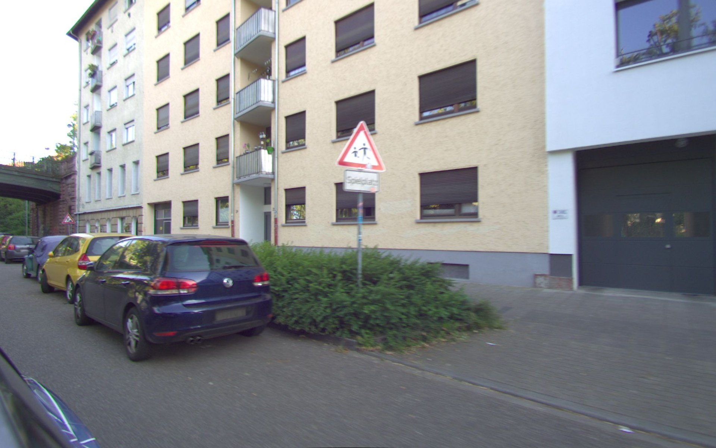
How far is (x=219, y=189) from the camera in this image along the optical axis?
17.0 meters

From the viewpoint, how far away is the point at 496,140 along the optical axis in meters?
9.16

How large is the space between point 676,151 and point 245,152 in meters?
14.1

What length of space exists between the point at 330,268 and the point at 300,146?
8.39 metres

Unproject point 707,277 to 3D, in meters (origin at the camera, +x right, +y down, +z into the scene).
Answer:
(7.05, 1.06, 7.38)

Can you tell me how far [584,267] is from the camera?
8.66m

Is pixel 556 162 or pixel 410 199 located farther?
pixel 410 199

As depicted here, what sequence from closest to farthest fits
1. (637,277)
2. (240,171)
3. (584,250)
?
(637,277), (584,250), (240,171)

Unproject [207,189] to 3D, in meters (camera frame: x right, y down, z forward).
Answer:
(-6.85, -1.55, 17.63)

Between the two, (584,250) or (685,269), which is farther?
(584,250)

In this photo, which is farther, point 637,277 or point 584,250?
point 584,250

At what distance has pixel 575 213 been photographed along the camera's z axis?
8068 mm

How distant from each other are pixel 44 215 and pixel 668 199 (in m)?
49.6

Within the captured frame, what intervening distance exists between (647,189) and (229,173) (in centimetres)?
1460

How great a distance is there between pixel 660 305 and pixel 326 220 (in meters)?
8.93

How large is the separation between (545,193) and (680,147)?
2.66 m

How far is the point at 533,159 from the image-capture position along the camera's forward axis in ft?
28.1

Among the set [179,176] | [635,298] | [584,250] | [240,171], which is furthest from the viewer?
[179,176]

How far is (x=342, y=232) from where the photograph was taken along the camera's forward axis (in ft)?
40.1

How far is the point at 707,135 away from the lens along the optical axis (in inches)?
306

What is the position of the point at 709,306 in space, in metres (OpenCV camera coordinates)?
(6.17, 1.40, 6.43)

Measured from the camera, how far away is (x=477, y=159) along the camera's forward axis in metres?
9.42

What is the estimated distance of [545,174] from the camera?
333 inches
